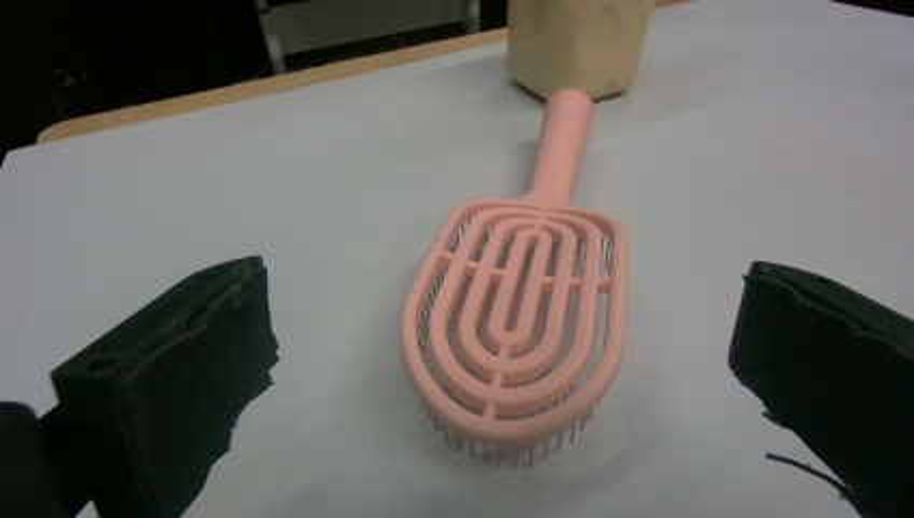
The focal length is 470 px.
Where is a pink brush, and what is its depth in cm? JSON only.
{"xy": [511, 326], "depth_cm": 16.5}
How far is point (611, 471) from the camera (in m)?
0.15
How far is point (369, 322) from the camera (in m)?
0.20
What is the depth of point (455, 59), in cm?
43.7
